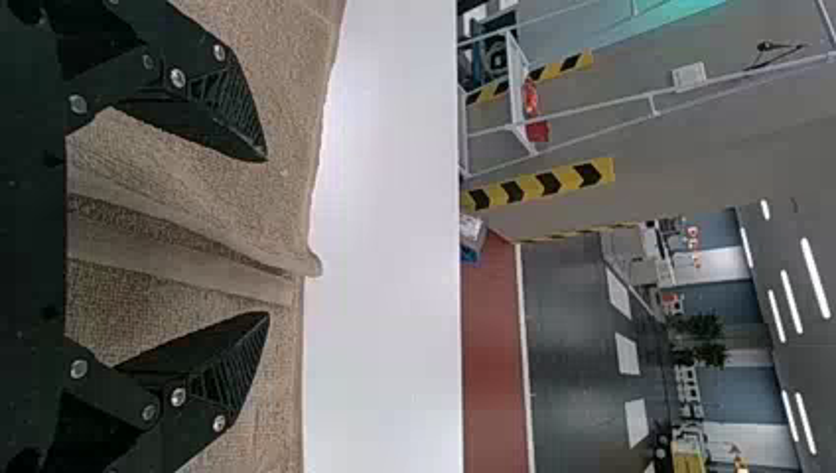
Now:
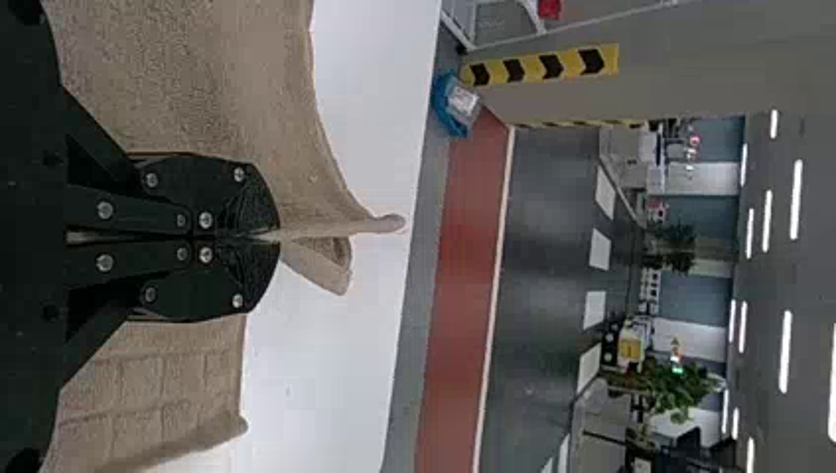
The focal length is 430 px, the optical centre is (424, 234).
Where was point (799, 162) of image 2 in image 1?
[804, 240]
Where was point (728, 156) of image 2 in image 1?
[729, 241]
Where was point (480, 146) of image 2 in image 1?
[489, 268]
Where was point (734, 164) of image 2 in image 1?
[737, 248]
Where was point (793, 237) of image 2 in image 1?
[826, 315]
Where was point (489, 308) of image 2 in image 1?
[526, 441]
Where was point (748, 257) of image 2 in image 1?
[783, 341]
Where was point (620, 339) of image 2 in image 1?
[673, 455]
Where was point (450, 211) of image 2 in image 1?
[469, 338]
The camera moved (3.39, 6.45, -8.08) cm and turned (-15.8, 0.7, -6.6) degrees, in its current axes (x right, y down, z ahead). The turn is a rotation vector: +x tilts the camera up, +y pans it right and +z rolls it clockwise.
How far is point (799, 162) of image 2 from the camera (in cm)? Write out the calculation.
In image 1: (804, 240)
Lens distortion: small
Without the rotation = (804, 240) rotated by (15.8, -0.7, 6.6) degrees = (806, 164)
Shift in x = 806 - 799 = 7 px, too small to triangulate
Depth ≈ 698.7 cm
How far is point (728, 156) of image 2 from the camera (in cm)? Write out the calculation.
In image 1: (729, 241)
Lens distortion: small
Without the rotation = (729, 241) rotated by (15.8, -0.7, 6.6) degrees = (732, 157)
Shift in x = 732 - 728 = 4 px, too small to triangulate
Depth ≈ 1221.3 cm
